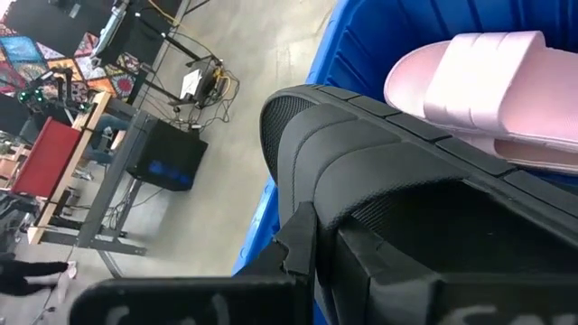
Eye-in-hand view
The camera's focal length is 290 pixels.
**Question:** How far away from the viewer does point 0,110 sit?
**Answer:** 340.6 cm.

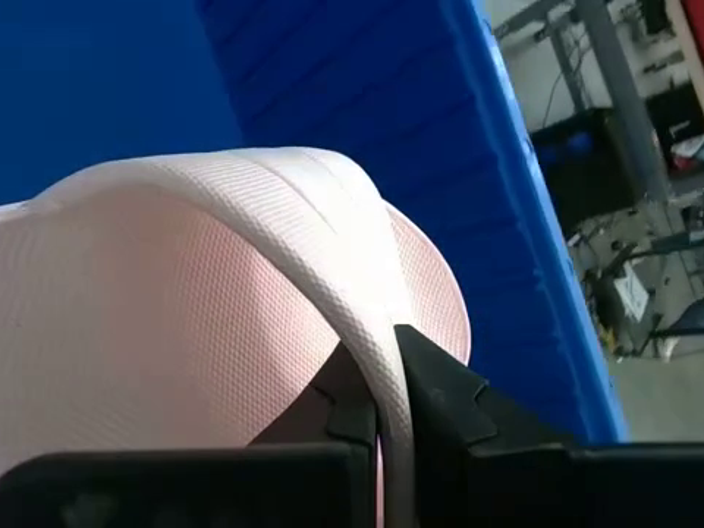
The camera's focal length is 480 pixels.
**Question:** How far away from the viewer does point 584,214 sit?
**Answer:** 235.2 cm.

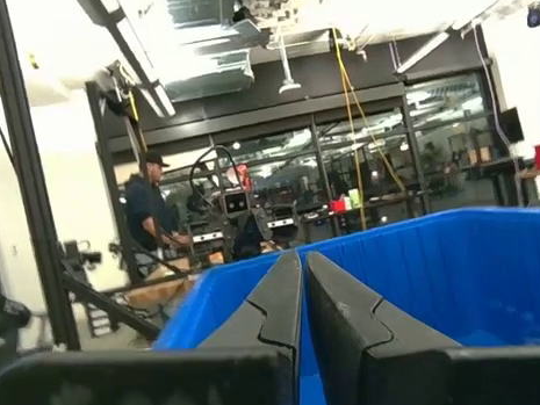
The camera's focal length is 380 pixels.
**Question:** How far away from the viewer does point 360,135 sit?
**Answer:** 498.5 cm.

